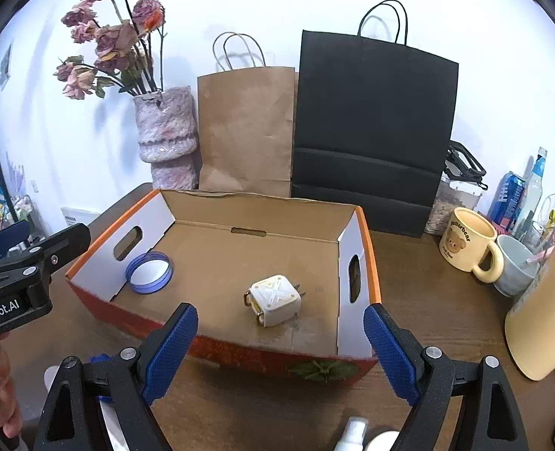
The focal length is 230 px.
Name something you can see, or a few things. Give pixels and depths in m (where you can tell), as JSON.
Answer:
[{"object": "yellow bear mug", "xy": [468, 243], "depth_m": 0.273}, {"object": "grey cup", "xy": [517, 266]}, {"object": "open cardboard box", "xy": [216, 259], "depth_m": 0.315}, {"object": "green spray bottle", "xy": [345, 449]}, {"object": "blue-rimmed white lid", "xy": [148, 272], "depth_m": 0.283}, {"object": "white plug adapter", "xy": [273, 299], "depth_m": 0.220}]

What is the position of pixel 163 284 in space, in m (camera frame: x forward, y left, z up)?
(0.266, 0.146, -0.074)

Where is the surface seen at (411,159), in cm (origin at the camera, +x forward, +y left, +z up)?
(31.2, -20.9, 10.7)

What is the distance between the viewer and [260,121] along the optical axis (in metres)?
0.38

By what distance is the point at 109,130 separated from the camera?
52.6 centimetres

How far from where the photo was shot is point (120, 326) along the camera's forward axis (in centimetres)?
19.7

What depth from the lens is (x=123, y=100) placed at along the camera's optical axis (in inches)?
18.48

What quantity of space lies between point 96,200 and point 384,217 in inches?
37.23

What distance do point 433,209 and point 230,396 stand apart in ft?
1.37

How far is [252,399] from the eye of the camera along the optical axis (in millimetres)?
161

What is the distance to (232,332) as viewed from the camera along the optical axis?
222 millimetres

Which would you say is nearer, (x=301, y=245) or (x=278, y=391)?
(x=278, y=391)

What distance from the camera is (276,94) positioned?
1.178 ft

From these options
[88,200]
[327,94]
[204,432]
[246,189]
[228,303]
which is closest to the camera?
[204,432]

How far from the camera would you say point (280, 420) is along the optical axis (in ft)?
0.48

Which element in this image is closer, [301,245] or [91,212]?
[301,245]

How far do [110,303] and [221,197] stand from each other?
8.86 inches

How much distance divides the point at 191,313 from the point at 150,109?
410 mm
